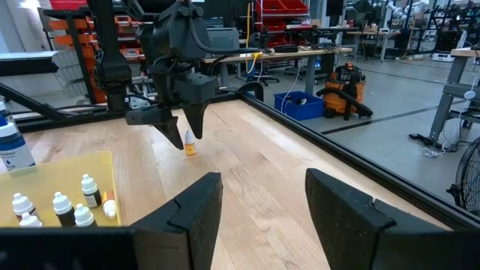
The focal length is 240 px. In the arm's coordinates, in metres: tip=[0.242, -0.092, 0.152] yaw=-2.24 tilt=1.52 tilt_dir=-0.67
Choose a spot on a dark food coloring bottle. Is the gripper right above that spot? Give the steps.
Dark food coloring bottle: at (64, 209)
Spot straight below the gripper: below the image
Offset right in the image: about -0.226 m
Offset up in the image: about 0.137 m
Image right, in the arm's axes = (cos(yaw), sin(yaw)) = (cos(-2.24), sin(-2.24)) = (-0.620, -0.784)
Image up, in the arm's axes = (-sin(yaw), cos(yaw)) = (0.784, -0.620)
Move = offset right * image right + offset up * image up = -0.226 * (-0.620, -0.784) + 0.137 * (0.784, -0.620) = (0.248, 0.092) m
Goal = tip + move = (0.242, -0.092) + (0.248, 0.092) = (0.490, 0.000) m
Length of the move = sqrt(0.248^2 + 0.092^2) = 0.265 m
Lined up (within 0.02 m)? 0.265 >= 0.02, so no
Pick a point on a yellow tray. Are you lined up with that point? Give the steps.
Yellow tray: at (37, 181)
Spot straight below the gripper: below the image
Offset right in the image: about -0.280 m
Offset up in the image: about 0.173 m
Image right, in the arm's axes = (cos(yaw), sin(yaw)) = (cos(-2.24), sin(-2.24)) = (-0.620, -0.784)
Image up, in the arm's axes = (-sin(yaw), cos(yaw)) = (0.784, -0.620)
Move = offset right * image right + offset up * image up = -0.280 * (-0.620, -0.784) + 0.173 * (0.784, -0.620) = (0.309, 0.112) m
Goal = tip + move = (0.242, -0.092) + (0.309, 0.112) = (0.551, 0.020) m
Length of the move = sqrt(0.309^2 + 0.112^2) = 0.329 m
Lined up (within 0.02 m)? 0.329 >= 0.02, so no
